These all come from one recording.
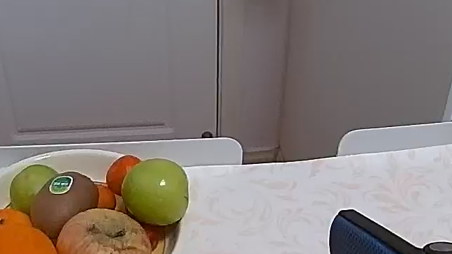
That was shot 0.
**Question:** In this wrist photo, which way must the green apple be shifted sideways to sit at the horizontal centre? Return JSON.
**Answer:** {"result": "right"}

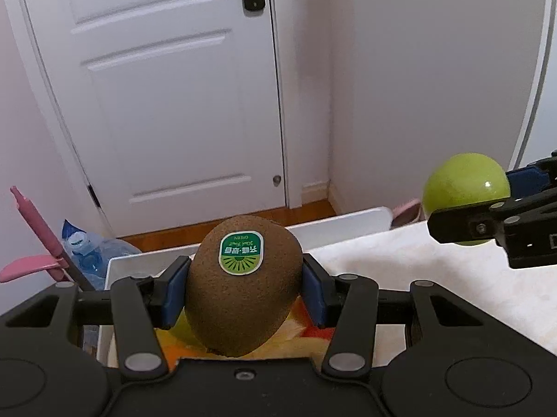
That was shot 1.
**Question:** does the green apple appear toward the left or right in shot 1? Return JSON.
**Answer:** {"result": "right"}

